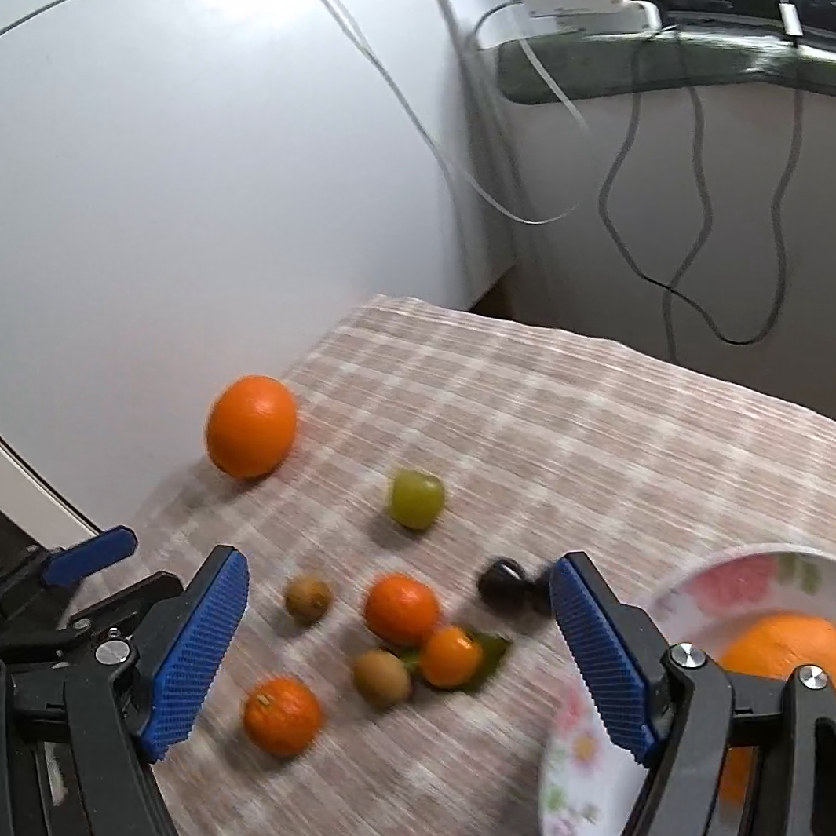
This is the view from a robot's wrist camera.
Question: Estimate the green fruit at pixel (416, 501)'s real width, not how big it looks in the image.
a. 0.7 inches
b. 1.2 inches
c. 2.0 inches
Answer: b.

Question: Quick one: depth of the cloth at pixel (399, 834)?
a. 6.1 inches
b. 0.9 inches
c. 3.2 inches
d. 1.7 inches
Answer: a.

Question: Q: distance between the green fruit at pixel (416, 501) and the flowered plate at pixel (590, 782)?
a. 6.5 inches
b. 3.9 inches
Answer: a.

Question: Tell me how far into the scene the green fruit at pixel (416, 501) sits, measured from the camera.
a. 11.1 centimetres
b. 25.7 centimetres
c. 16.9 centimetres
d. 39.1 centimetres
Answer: b.

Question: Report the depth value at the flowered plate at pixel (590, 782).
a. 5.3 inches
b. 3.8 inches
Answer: a.

